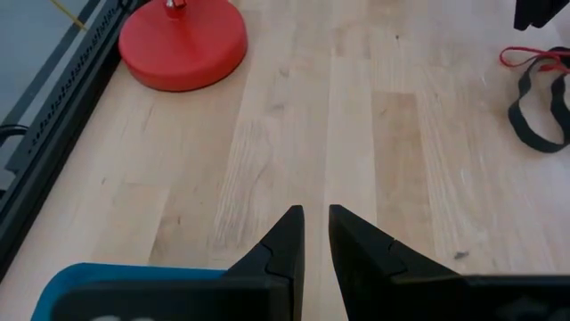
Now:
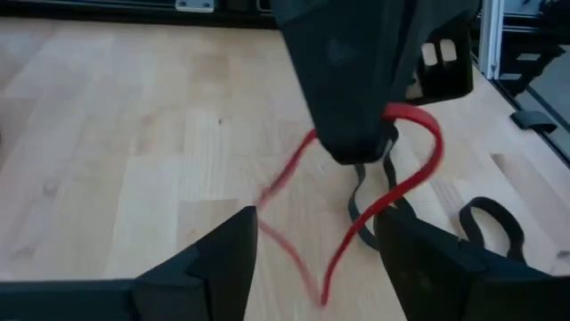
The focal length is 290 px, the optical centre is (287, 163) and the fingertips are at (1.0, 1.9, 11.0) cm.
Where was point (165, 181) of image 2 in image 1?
[359, 76]
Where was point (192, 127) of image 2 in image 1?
[375, 40]
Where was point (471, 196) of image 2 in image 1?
out of view
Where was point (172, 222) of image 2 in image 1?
[368, 104]
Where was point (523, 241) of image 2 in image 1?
out of view
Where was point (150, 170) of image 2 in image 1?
[347, 68]
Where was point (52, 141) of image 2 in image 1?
[278, 42]
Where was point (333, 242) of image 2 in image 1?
[493, 136]
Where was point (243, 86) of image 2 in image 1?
[414, 9]
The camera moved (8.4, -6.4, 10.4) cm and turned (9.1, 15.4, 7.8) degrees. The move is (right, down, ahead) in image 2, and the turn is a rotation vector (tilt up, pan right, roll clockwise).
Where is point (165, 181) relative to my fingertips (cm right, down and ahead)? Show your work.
Match in image 1: (359, 76)
Lens distortion: small
Corrected for the turn = (359, 76) rotated by (-9.1, -15.4, -7.8) degrees = (270, 123)
Disparity in x = 270 − 165 = 105 px
Pixels from centre = 270 − 287 = -17 px
Depth = (focal length × move right − pixels from centre × move ahead) / disparity = (290 × 8.4 − (-17) × 10.4) / 105 = (2436 − (-176.8)) / 105 = 2612.8 / 105 = 24.9 cm
Right of the camera = (x − centre x) × depth / focal length = (165 − 287) × 24.9 / 290 = -10.5 cm
Down from the camera = (y − centre y) × depth / focal length = (181 − 163) × 24.9 / 290 = 1.5 cm
From the fingertips = (right, down, depth) − fingertips = (-10.5, 1.5, 24.9) − (1.0, 1.9, 11.0) = (-11.5, -0.4, 13.9) cm
If I closed now, would that point be between the fingertips? no
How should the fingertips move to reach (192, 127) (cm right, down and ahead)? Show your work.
Match in image 1: (375, 40)
Lens distortion: small
Corrected for the turn = (375, 40) rotated by (-9.1, -15.4, -7.8) degrees = (279, 90)
Disparity in x = 279 − 192 = 87 px
Pixels from centre = 279 − 287 = -8 px
Depth = (focal length × move right − pixels from centre × move ahead) / disparity = (290 × 8.4 − (-8) × 10.4) / 87 = (2436 − (-83.2)) / 87 = 2519.2 / 87 = 29.0 cm
Right of the camera = (x − centre x) × depth / focal length = (192 − 287) × 29.0 / 290 = -9.5 cm
Down from the camera = (y − centre y) × depth / focal length = (127 − 163) × 29.0 / 290 = -3.6 cm
From the fingertips = (right, down, depth) − fingertips = (-9.5, -3.6, 29.0) − (1.0, 1.9, 11.0) = (-10.5, -5.5, 18.0) cm
If I closed now, would that point be between the fingertips? no
